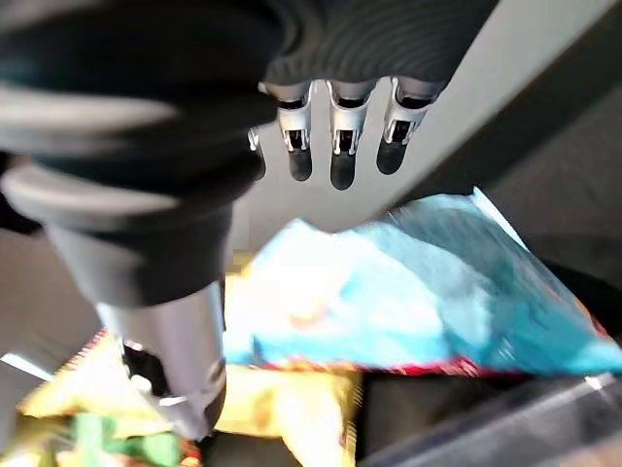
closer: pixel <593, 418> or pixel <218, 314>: pixel <218, 314>
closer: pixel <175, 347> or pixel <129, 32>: pixel <129, 32>
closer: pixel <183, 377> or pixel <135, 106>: pixel <135, 106>
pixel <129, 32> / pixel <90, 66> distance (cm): 0.6
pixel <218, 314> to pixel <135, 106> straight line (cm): 4.9
